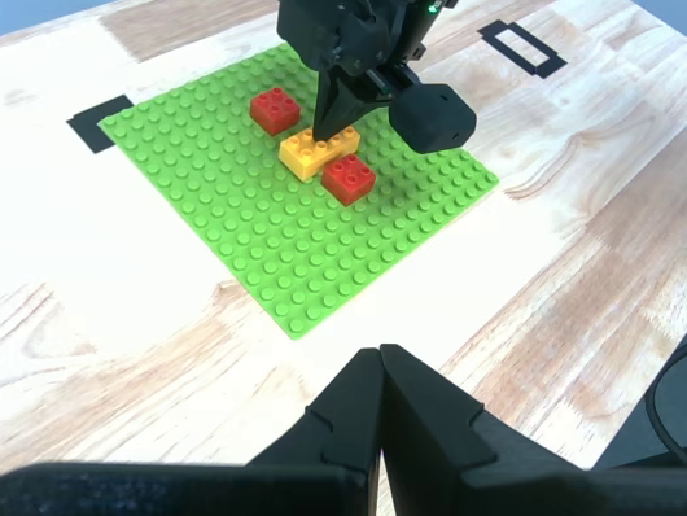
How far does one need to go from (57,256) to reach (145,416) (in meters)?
0.135

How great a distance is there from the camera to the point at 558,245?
45.2cm

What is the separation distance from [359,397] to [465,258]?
36.0cm

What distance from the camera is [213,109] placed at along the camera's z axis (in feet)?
1.491

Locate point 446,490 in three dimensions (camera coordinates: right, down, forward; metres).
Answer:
(0.013, 0.028, 0.061)

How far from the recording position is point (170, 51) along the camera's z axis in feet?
1.604

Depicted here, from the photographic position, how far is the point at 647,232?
1.587 feet

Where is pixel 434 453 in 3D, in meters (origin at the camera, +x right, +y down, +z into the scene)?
(0.012, 0.025, 0.065)

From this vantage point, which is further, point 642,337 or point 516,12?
point 516,12

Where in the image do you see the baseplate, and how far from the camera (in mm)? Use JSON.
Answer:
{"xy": [218, 184], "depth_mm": 410}

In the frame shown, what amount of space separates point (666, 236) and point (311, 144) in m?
0.345

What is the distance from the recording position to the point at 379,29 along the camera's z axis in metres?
0.325

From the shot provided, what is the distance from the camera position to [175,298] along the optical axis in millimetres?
354

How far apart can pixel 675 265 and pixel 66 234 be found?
1.690ft

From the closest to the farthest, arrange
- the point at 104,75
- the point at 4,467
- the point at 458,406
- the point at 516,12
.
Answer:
the point at 458,406 < the point at 4,467 < the point at 104,75 < the point at 516,12

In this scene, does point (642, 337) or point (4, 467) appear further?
point (642, 337)

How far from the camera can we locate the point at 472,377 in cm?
36.7

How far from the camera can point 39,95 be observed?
0.428 m
